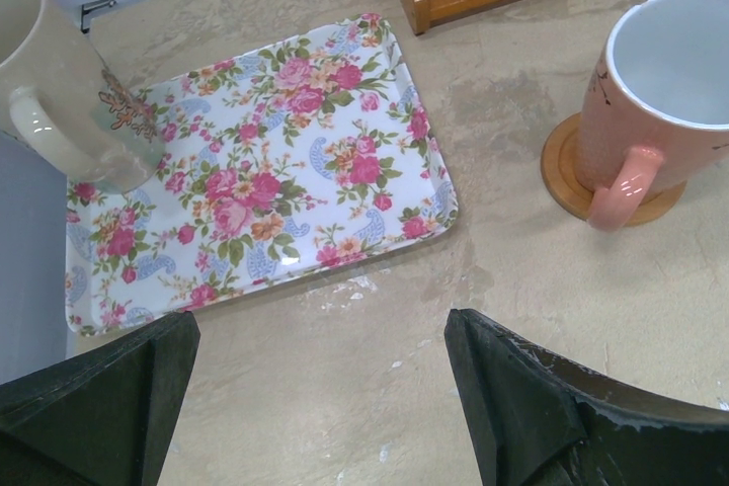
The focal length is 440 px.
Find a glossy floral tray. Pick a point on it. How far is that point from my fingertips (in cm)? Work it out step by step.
Where the fingertips would meet: pixel (322, 320), depth ≈ 14.8 cm
Glossy floral tray: pixel (263, 172), depth ≈ 34.4 cm
Ahead = object depth − fingertip depth = 34.4 − 14.8 = 19.6 cm
Right of the fingertips ≈ -5.7 cm
Down from the fingertips ≈ -8.4 cm
Distance = √(ahead² + right² + down²) = √(19.6² + (-5.7)² + (-8.4)²) = 22.1 cm
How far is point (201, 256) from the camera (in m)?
0.329
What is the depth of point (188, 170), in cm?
35.8
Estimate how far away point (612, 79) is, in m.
0.202
